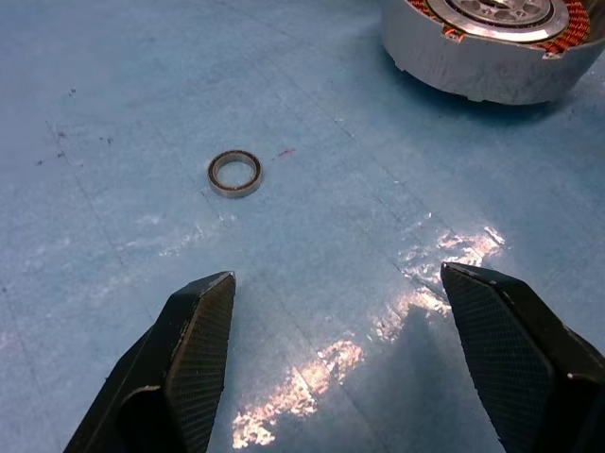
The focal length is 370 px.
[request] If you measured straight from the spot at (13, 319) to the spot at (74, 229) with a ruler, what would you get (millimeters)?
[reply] Roughly 33 mm
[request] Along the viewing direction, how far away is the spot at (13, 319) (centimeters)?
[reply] Roughly 11.1 cm
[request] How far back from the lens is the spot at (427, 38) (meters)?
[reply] Roughly 0.142 m
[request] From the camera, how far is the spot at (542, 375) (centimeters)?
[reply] Roughly 6.3 cm
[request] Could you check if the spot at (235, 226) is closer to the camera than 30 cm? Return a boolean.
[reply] True
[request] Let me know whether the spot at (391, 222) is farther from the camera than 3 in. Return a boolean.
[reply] True
